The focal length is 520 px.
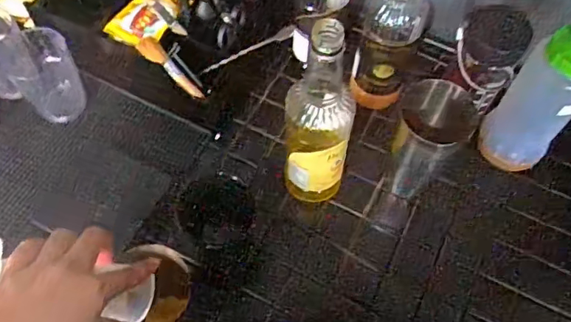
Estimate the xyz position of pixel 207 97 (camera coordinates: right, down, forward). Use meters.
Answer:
(-0.107, -0.088, 0.715)

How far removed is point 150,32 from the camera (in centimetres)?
68.1

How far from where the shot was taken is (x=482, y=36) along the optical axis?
60.7cm

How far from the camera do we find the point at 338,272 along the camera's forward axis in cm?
65.0

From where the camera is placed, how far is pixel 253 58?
2.309ft

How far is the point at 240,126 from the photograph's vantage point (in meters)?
0.72

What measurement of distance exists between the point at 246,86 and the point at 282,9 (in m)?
0.11

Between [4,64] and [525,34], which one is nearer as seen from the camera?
[525,34]

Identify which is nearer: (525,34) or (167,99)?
(525,34)

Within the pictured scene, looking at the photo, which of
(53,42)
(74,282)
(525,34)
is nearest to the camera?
(74,282)

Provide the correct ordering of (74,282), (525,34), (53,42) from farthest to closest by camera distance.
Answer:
(53,42) → (525,34) → (74,282)

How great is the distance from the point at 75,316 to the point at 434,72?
0.49 meters

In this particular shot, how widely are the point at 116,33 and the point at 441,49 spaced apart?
421 millimetres

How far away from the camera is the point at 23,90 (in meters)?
0.70

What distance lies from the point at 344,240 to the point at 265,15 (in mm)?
310

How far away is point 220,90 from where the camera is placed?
712 mm

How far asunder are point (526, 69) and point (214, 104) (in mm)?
398

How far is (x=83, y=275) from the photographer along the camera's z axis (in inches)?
14.84

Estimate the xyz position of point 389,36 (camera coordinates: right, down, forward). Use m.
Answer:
(0.130, -0.156, 0.649)

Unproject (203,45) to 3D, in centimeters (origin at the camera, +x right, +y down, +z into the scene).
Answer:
(-11.0, -15.5, 69.6)

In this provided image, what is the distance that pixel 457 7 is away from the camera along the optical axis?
0.61 meters

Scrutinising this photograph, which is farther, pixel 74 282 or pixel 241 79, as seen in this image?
pixel 241 79

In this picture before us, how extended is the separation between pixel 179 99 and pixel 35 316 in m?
0.42
